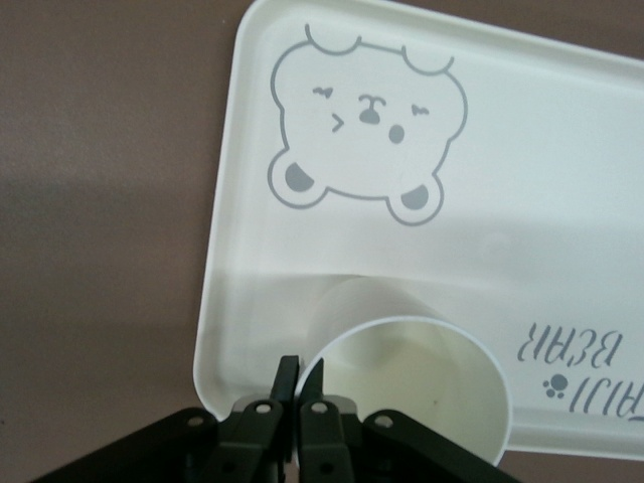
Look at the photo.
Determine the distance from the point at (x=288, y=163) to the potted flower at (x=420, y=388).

I don't see the potted flower anywhere in the frame.

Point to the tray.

(x=564, y=180)

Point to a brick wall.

I can't answer that: there isn't a brick wall in the photo.

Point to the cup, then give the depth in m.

(x=423, y=393), 0.179m

